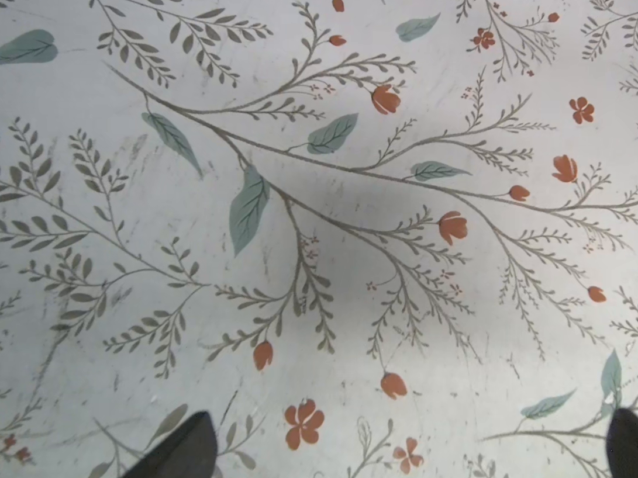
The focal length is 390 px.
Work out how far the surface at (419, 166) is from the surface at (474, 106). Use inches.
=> Around 1.9 inches.
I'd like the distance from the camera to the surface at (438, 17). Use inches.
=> 8.5 inches.
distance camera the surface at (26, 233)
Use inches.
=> The surface at (26, 233) sits about 7.8 inches away.
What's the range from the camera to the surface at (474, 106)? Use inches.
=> Estimated at 8.0 inches.
